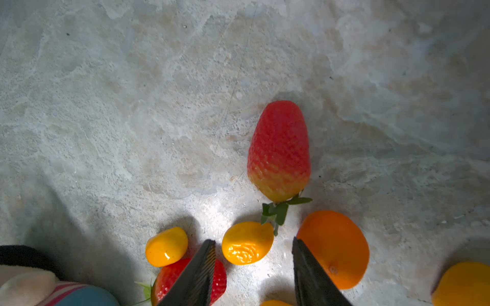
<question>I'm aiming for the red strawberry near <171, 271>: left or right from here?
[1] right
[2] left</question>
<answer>2</answer>
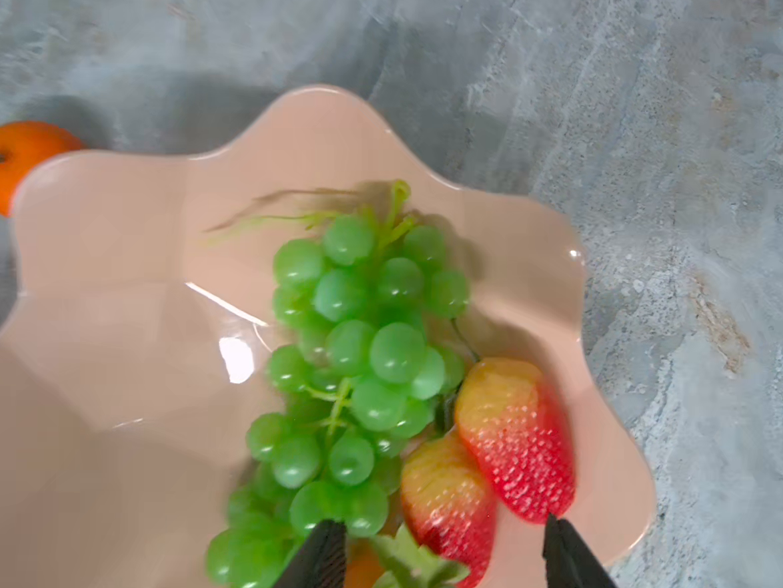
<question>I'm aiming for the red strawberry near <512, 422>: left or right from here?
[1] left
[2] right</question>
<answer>2</answer>
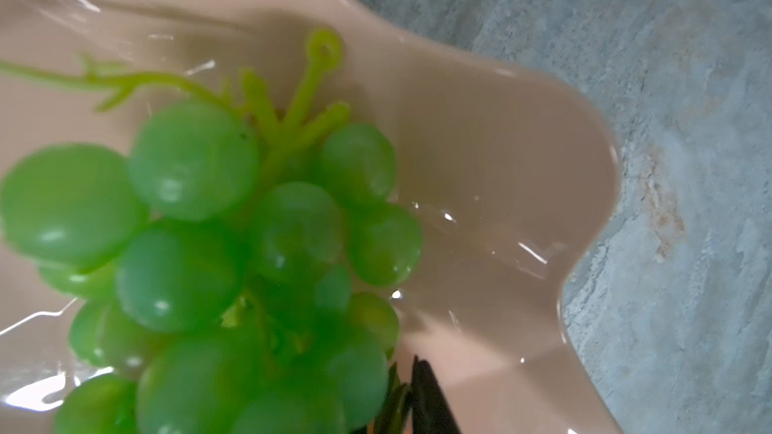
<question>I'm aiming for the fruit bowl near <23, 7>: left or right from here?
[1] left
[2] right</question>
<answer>1</answer>
